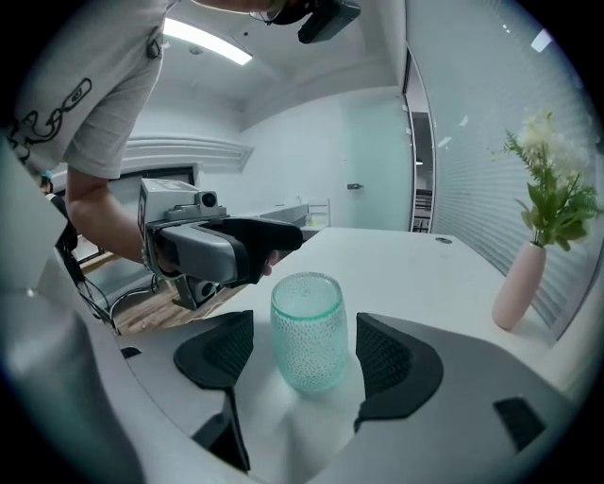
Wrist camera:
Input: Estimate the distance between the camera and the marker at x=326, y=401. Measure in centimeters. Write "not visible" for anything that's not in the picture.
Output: not visible
Input: Which of these two is further from the camera: the spot at pixel x=265, y=139, the spot at pixel x=363, y=194?
Output: the spot at pixel x=265, y=139
Input: Estimate the camera's range to the spot at pixel x=315, y=224. Measure in centimeters.
Output: 232cm
